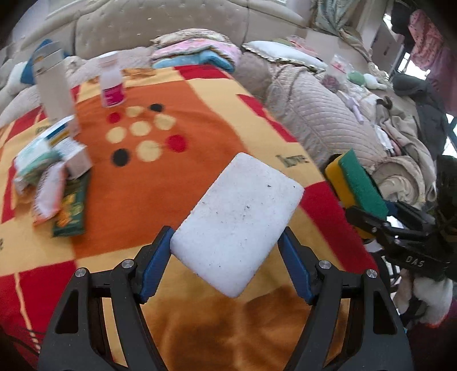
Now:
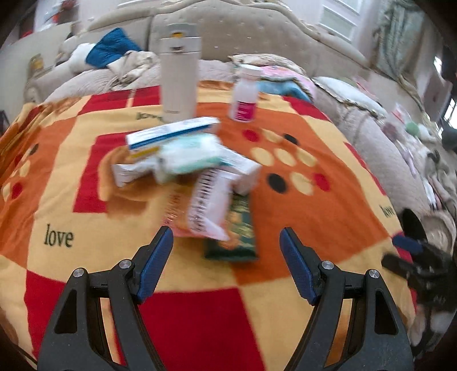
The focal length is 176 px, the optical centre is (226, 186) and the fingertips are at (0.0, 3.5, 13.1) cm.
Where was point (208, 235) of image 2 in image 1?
[42, 219]
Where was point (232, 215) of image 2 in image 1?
[70, 196]
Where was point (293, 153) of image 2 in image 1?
[151, 121]
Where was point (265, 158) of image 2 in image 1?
[119, 135]
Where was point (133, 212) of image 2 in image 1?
[26, 212]
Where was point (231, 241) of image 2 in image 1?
[64, 220]
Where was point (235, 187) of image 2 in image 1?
[68, 173]
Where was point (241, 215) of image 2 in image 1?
[76, 195]
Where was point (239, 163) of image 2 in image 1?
[70, 151]
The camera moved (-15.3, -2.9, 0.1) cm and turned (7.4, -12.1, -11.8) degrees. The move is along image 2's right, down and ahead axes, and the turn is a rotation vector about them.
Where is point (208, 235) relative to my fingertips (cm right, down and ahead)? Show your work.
In image 1: (42, 219)
Lens distortion: too large to triangulate
Depth by eye ≈ 14.0 cm
Right of the camera = (x - centre x) · depth / focal length = (208 - 226) · 14.0 / 176 = -1.4 cm
Down from the camera = (y - centre y) · depth / focal length = (235 - 186) · 14.0 / 176 = 3.9 cm
Offset = (right, down, depth) - fingertips = (-1.4, 3.9, 14.0) - (0.0, 3.5, 13.1) = (-1.4, 0.4, 0.9) cm
Between the fingers? maybe
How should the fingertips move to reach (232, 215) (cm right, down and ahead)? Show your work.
In image 1: (70, 196)
Lens distortion: too large to triangulate
Depth by eye ≈ 17.5 cm
Right of the camera = (x - centre x) · depth / focal length = (232 - 226) · 17.5 / 176 = 0.6 cm
Down from the camera = (y - centre y) · depth / focal length = (215 - 186) · 17.5 / 176 = 2.9 cm
Offset = (right, down, depth) - fingertips = (0.6, 2.9, 17.5) - (0.0, 3.5, 13.1) = (0.6, -0.6, 4.4) cm
Between the fingers? no
